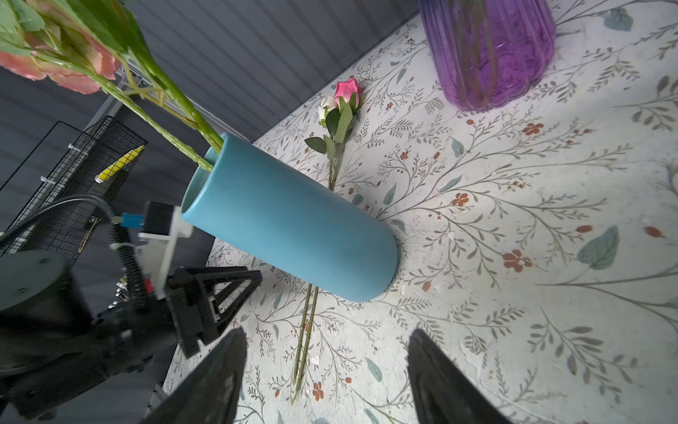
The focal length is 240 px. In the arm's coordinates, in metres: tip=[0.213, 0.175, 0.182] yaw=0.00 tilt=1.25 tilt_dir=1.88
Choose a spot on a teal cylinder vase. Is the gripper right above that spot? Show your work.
Teal cylinder vase: pixel (253, 202)
Going straight down, the gripper lands at: (468, 372)
Gap right in the image ≈ -0.054 m
Gap up in the image ≈ 0.089 m
Image right, in the arm's axes = (cos(yaw), sin(yaw)) = (cos(0.00), sin(0.00)) = (1.000, 0.000)
Image up, in the arm's axes = (-sin(yaw), cos(yaw)) = (0.000, 1.000)
Move = gap right · image right + gap up · image up = -0.054 · (1.000, 0.000) + 0.089 · (0.000, 1.000) = (-0.054, 0.089) m
New position = tip + move = (0.213, 0.175) + (-0.054, 0.089) = (0.159, 0.264) m
Length of the move = √((-0.054)² + 0.089²) = 0.104 m
Lined up (within 0.02 m)? 0.104 ≥ 0.02, so no
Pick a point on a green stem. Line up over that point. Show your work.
Green stem: pixel (109, 87)
Going straight down, the gripper lands at: (468, 372)
Gap right in the image ≈ -0.110 m
Gap up in the image ≈ 0.163 m
Image right, in the arm's axes = (cos(yaw), sin(yaw)) = (cos(0.00), sin(0.00)) = (1.000, 0.000)
Image up, in the arm's axes = (-sin(yaw), cos(yaw)) = (0.000, 1.000)
Move = gap right · image right + gap up · image up = -0.110 · (1.000, 0.000) + 0.163 · (0.000, 1.000) = (-0.110, 0.163) m
New position = tip + move = (0.213, 0.175) + (-0.110, 0.163) = (0.103, 0.338) m
Length of the move = √((-0.110)² + 0.163²) = 0.197 m
Already lined up (within 0.02 m)? 0.197 ≥ 0.02, so no
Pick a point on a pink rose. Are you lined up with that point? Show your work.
Pink rose: pixel (347, 87)
Going straight down, the gripper lands at: (468, 372)
Gap right in the image ≈ -0.049 m
Gap up in the image ≈ 0.425 m
Image right, in the arm's axes = (cos(yaw), sin(yaw)) = (cos(0.00), sin(0.00)) = (1.000, 0.000)
Image up, in the arm's axes = (-sin(yaw), cos(yaw)) = (0.000, 1.000)
Move = gap right · image right + gap up · image up = -0.049 · (1.000, 0.000) + 0.425 · (0.000, 1.000) = (-0.049, 0.425) m
New position = tip + move = (0.213, 0.175) + (-0.049, 0.425) = (0.164, 0.600) m
Length of the move = √((-0.049)² + 0.425²) = 0.428 m
Lined up (within 0.02 m)? 0.428 ≥ 0.02, so no
